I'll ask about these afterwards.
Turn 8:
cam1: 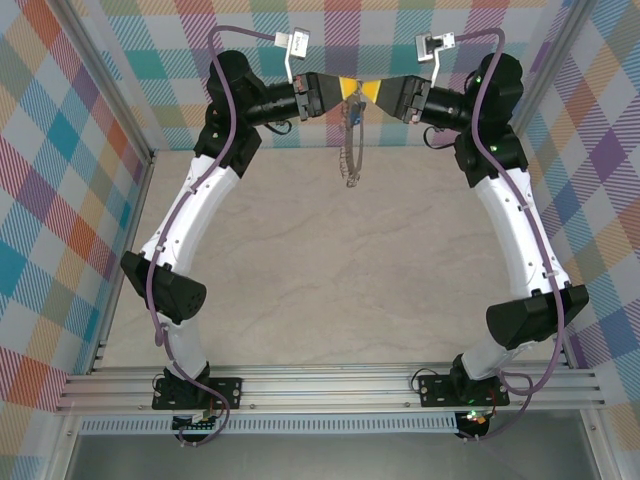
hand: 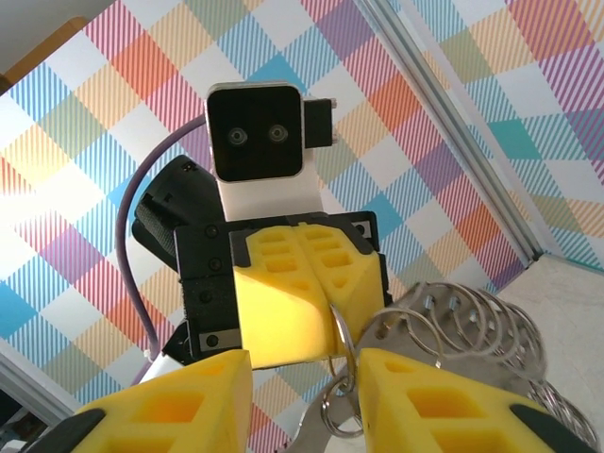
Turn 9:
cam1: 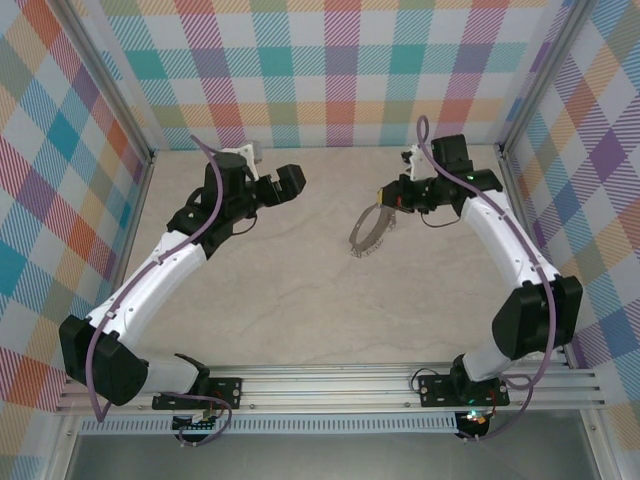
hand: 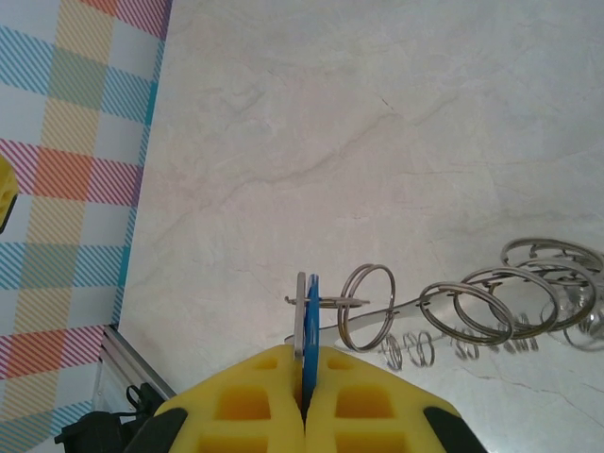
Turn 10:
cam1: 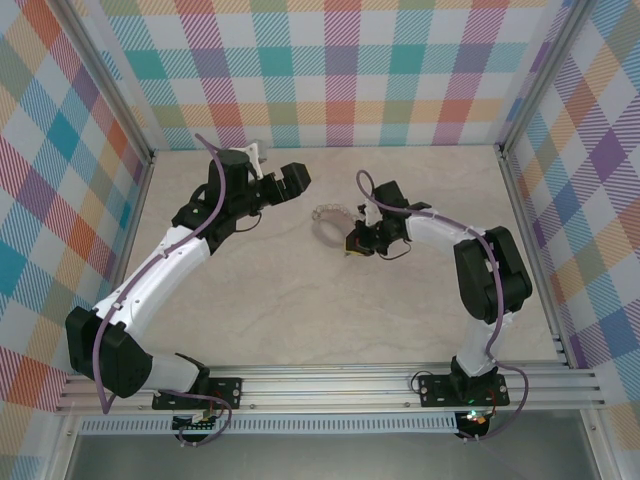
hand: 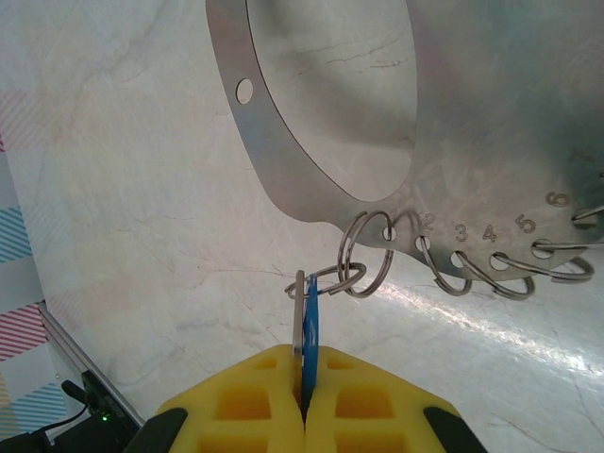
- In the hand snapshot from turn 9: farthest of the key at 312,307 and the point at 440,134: the point at 440,134
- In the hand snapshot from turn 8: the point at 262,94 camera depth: 0.159 meters
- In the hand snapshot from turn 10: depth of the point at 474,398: 0.131 meters
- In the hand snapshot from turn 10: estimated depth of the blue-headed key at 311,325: 0.073 meters
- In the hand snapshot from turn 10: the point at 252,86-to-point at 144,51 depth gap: 0.050 meters
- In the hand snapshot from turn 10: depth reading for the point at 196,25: 0.179 meters
